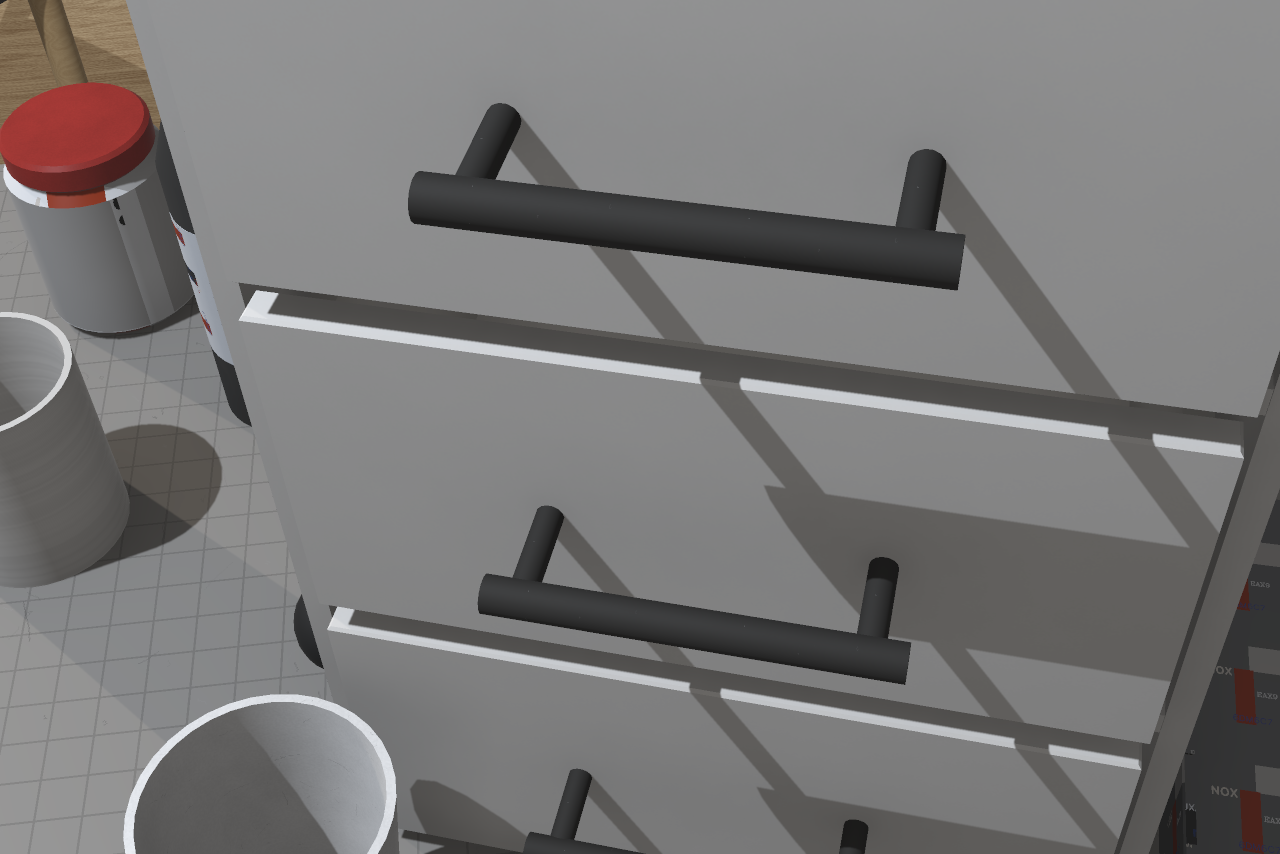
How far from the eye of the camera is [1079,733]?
489mm

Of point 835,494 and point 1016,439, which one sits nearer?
point 1016,439

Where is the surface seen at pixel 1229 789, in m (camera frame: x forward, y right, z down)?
(0.572, 0.202, 0.124)

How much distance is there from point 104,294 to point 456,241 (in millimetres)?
455

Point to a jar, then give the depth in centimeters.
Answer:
(95, 206), 75.9 centimeters

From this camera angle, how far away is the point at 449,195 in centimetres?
33.9

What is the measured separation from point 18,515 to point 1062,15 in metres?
0.51

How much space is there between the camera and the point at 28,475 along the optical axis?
2.193 feet

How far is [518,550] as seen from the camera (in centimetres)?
47.4

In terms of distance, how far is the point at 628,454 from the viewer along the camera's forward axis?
43.4 cm

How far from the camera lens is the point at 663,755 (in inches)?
21.02

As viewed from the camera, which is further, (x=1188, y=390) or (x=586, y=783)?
(x=586, y=783)

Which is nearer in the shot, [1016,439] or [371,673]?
[1016,439]

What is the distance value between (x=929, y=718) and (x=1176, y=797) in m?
0.14

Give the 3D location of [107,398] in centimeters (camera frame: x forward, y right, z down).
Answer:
(78.9, -25.3, -1.4)

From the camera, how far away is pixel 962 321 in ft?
1.23

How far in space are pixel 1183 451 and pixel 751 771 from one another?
197 millimetres

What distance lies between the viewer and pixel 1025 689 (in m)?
0.47
